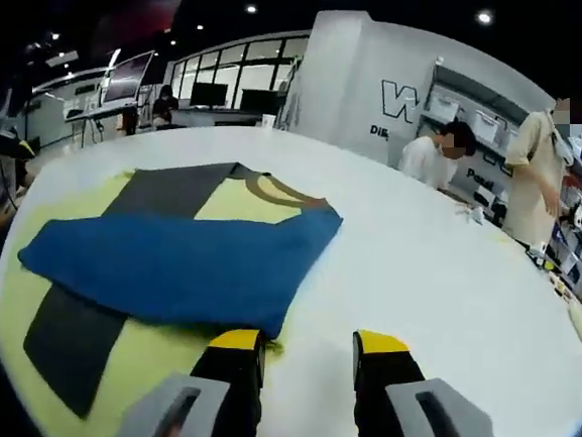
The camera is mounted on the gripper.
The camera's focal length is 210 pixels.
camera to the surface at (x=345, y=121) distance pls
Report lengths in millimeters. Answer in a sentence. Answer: Along the camera's viewing axis, the surface at (x=345, y=121) is 2211 millimeters out.
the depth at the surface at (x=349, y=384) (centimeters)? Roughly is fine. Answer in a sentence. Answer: The depth of the surface at (x=349, y=384) is 10 centimeters.
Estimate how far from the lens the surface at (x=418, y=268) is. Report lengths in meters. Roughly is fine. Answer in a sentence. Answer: The surface at (x=418, y=268) has a depth from the camera of 0.23 meters.
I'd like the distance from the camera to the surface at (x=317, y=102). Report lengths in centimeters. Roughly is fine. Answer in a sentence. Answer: In camera coordinates, the surface at (x=317, y=102) has a depth of 228 centimeters.
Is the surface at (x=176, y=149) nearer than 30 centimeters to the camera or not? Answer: No.
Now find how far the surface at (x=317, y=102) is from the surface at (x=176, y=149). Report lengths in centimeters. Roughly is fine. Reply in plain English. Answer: Straight-line distance, the surface at (x=176, y=149) to the surface at (x=317, y=102): 220 centimeters.
